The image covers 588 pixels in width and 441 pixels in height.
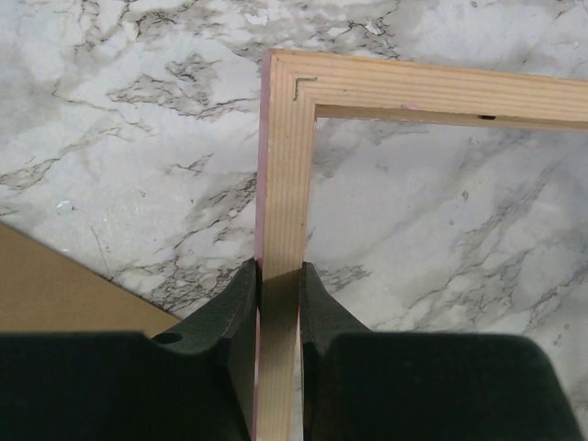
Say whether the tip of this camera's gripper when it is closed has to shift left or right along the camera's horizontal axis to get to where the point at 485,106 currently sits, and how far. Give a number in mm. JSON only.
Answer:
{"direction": "right", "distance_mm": 76}

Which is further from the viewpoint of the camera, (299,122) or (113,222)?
(113,222)

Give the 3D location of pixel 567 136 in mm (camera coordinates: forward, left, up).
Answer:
(314, -239, 78)

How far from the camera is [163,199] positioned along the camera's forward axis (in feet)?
0.798

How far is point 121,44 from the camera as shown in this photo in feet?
0.756

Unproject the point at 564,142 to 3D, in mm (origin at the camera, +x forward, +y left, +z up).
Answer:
(314, -236, 72)

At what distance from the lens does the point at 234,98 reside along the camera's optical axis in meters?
0.249

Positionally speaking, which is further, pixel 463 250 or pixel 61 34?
pixel 463 250

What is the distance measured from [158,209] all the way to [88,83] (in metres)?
0.091

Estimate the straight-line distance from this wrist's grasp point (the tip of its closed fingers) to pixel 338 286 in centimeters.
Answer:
13.6

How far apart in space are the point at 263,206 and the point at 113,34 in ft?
0.612

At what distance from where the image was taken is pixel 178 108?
0.241 m

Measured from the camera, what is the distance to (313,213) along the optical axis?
0.267 metres

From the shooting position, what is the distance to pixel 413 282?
291mm

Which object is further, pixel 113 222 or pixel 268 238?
pixel 113 222

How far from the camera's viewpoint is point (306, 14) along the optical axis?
25.6 centimetres

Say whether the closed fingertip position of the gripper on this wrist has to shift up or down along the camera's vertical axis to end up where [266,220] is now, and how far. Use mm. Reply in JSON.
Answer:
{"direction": "up", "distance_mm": 20}

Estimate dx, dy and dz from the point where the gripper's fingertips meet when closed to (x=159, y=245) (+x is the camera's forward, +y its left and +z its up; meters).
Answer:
(0.096, 0.087, 0.005)

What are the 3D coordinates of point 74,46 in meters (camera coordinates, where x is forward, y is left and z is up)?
(0.224, 0.140, 0.113)

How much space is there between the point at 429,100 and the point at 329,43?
0.161 m

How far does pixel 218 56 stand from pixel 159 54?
0.038m

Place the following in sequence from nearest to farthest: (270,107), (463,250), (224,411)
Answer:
1. (224,411)
2. (270,107)
3. (463,250)

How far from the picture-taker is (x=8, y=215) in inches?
8.79

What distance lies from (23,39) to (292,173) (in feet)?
0.700

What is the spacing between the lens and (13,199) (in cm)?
22.3

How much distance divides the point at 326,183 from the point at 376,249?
0.065 m

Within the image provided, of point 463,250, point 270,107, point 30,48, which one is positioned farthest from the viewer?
point 463,250
